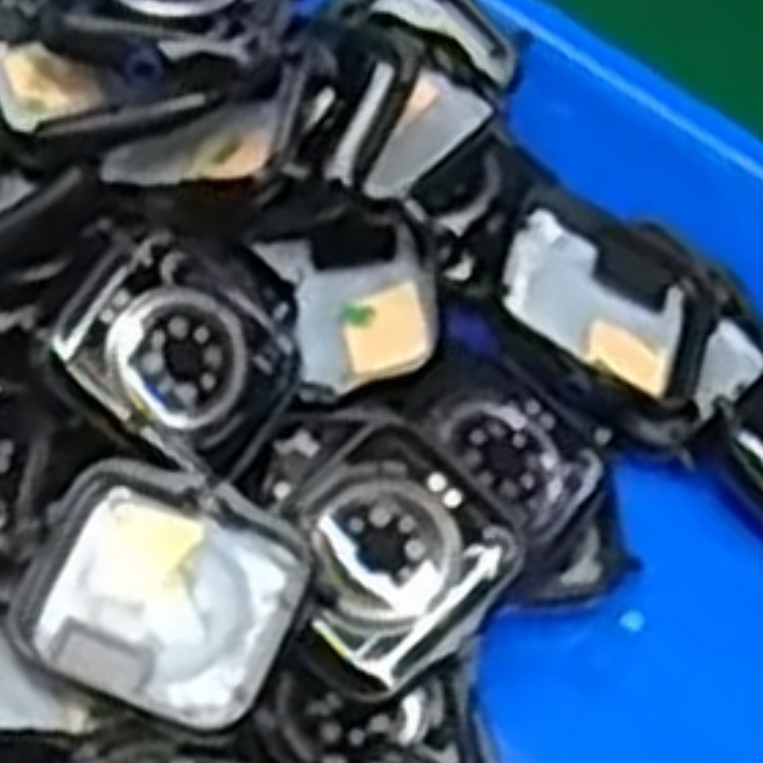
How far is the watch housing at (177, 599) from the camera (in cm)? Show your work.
Opposite edges: (43, 536), (279, 655)
True size ≈ 4.2 cm
Size in the image = √((279 − 43)² + (655 − 536)²) = 264 px
Focal length ≈ 2140 px
Depth = focal length × true size ÷ size in the image = 2140 × 4.2 ÷ 264 = 34.0 cm
